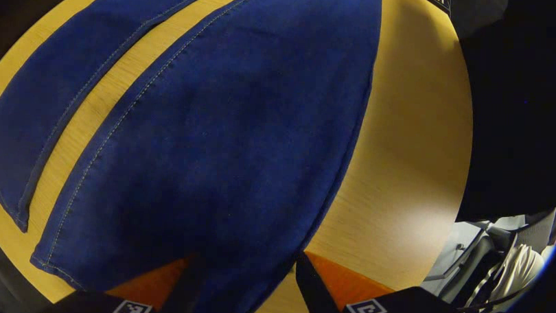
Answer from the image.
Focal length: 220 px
Q1. Does point (212, 202) appear deeper in the image than point (324, 99)? True or false?
A1. False

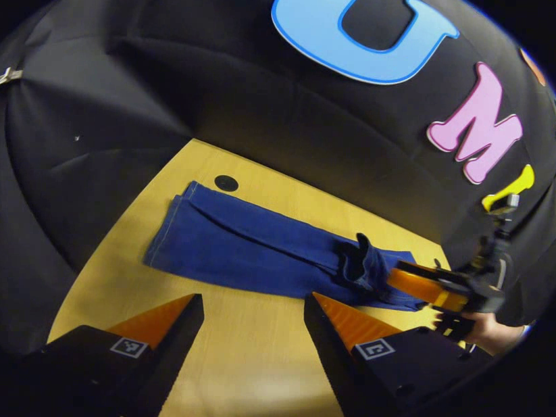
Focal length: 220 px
Q2. Does point (138, 272) appear deeper in the image than point (294, 251)? True or false?
A2. False

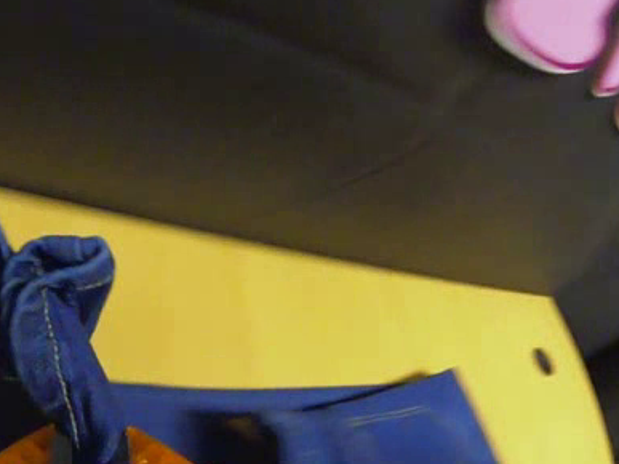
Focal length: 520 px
Q3. Does point (251, 212) appear deeper in the image than point (96, 108)? True or false?
A3. True

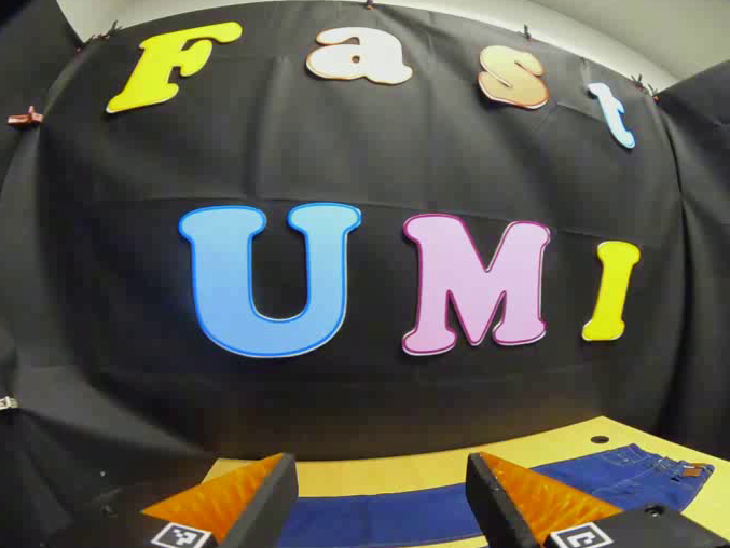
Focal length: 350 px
Q4. Does point (261, 533) appear deeper in the image than point (198, 365)? True or false?
A4. False

